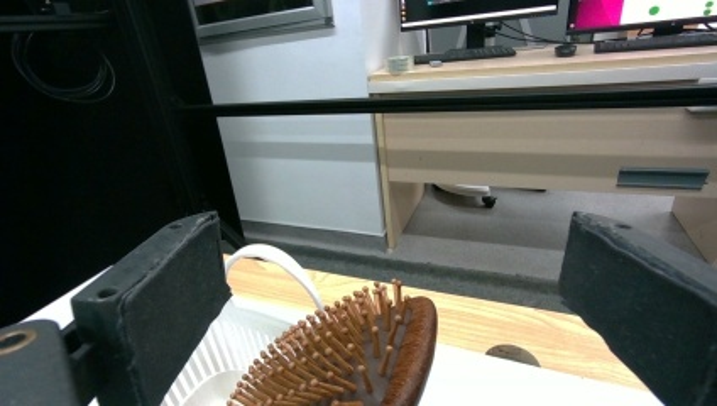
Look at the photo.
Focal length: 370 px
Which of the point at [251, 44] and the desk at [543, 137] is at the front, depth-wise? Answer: It looks like the desk at [543, 137] is nearer.
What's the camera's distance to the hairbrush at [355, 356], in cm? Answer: Maybe 14.6 cm.
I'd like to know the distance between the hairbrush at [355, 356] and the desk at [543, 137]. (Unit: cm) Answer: Looks like 124.5 cm.
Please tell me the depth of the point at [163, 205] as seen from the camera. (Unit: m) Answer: Roughly 1.530 m.
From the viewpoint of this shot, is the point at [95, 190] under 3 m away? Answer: Yes
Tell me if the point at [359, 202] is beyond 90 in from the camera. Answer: No
